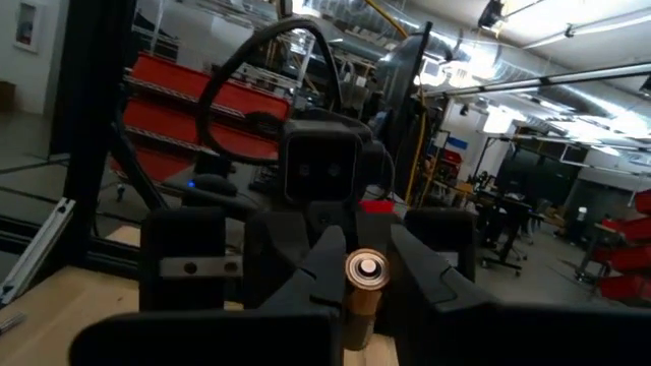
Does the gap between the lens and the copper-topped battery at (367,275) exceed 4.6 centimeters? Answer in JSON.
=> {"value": true}
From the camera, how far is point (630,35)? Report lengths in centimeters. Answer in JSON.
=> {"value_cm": 336}
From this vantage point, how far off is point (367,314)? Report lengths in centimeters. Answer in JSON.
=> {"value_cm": 9}
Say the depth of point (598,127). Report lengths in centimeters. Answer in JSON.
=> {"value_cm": 505}
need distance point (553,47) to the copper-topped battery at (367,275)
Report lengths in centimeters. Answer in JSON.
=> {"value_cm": 508}
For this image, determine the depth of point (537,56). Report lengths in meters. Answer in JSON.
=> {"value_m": 4.31}
